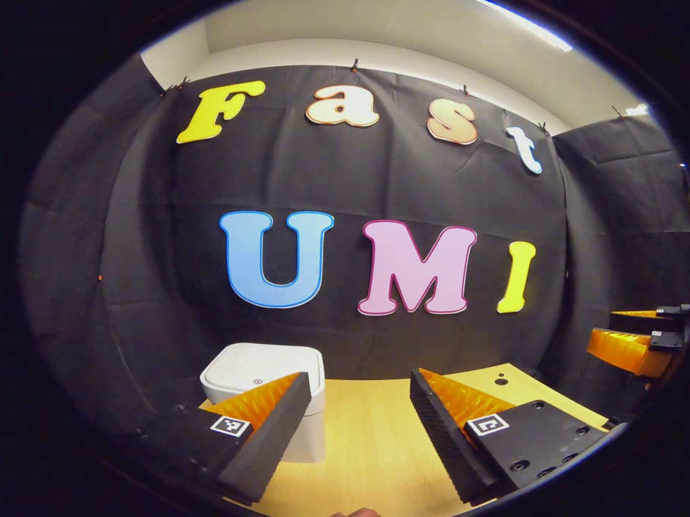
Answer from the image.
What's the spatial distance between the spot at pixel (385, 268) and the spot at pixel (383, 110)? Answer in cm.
~63.9 centimetres

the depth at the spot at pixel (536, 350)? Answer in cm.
~67.6 centimetres

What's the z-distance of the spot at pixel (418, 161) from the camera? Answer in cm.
~66.5 centimetres

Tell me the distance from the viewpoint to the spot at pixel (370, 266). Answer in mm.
~680 millimetres

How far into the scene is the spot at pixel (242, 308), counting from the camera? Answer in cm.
~66.6 centimetres

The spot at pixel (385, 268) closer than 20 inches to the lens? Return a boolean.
false

